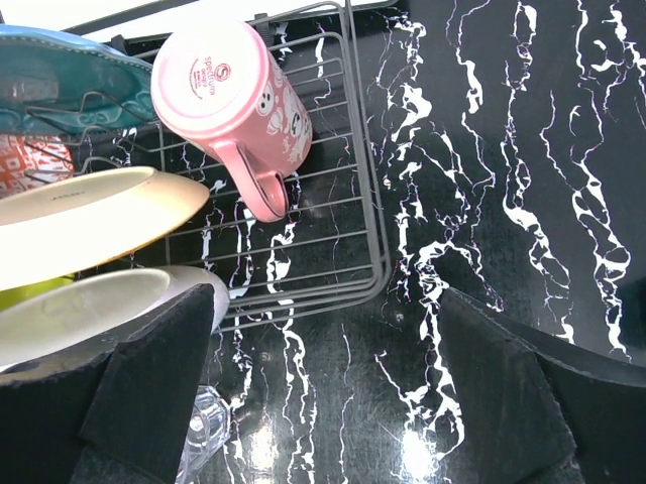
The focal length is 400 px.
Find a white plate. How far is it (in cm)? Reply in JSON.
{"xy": [71, 226], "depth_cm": 23.6}
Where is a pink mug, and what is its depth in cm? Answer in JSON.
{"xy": [220, 91], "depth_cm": 25.5}
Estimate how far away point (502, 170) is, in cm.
34.3
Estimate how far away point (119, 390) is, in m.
0.083
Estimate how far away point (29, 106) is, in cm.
34.2
